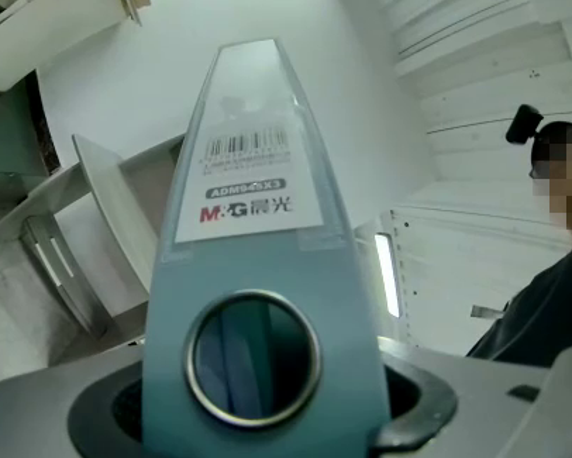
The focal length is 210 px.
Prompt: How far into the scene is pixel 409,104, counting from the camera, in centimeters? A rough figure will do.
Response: 154

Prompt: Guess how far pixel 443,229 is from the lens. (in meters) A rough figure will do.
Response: 1.95

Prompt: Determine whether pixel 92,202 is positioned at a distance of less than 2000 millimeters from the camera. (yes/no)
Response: Yes

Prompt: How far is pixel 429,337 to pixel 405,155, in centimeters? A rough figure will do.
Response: 278

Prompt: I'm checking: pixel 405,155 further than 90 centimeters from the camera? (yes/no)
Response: Yes

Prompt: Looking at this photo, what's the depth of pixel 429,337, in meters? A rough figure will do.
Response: 2.71

